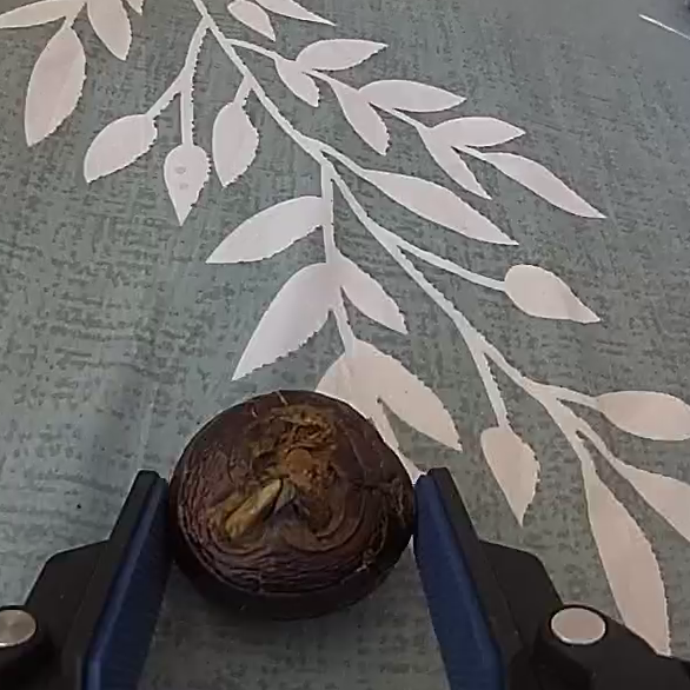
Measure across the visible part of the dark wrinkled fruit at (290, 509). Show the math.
True size ≈ 3.7 cm
Edges: (290, 391), (290, 616)
Apparent size = 616 - 391 = 225 px
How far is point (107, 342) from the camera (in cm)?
15.3
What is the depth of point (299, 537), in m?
0.105
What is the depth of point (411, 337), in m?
0.171
